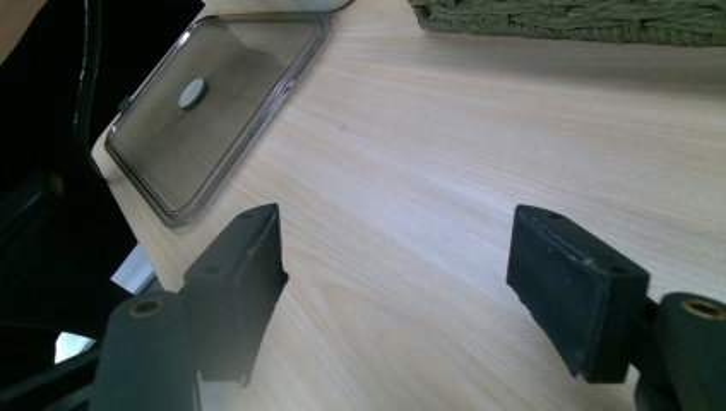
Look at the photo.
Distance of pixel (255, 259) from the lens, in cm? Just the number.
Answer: 7.9
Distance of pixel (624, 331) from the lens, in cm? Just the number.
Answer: 6.7
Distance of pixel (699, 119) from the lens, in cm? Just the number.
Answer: 12.5
